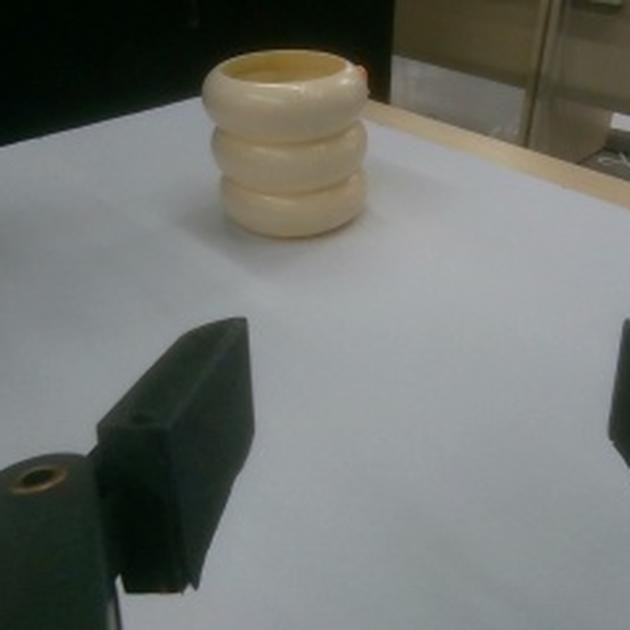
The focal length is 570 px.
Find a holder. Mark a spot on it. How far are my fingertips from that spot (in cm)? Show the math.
Where the fingertips would meet: pixel (424, 348), depth ≈ 11.2 cm
Holder: pixel (287, 140), depth ≈ 33.6 cm
Forward = object depth − fingertip depth = 33.6 − 11.2 = 22.4 cm
Right of the fingertips ≈ -6.3 cm
Down from the fingertips ≈ -10.9 cm
Total distance = √(forward² + right² + down²) = √(22.4² + (-6.3)² + (-10.9)²) = 25.7 cm
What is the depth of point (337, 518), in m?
0.217
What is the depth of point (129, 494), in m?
0.069
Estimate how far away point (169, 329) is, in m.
0.306
